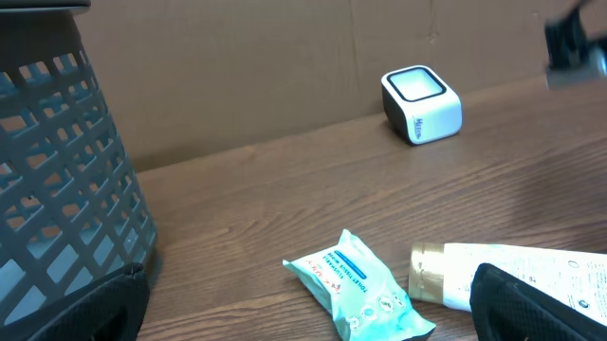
<question>The gripper tips — how far from the cream Pantene tube at pixel x=565, y=273, in centimetres?</question>
<answer>21.1</answer>
<question>how much to nudge the hand left or right for the packet at pixel x=344, y=275
Give it in centimetres.</question>
<answer>3.4 right</answer>
<question>How much more forward travel do the fingers need to be level with the packet at pixel x=344, y=275, in centimetres?</question>
<answer>12.5</answer>
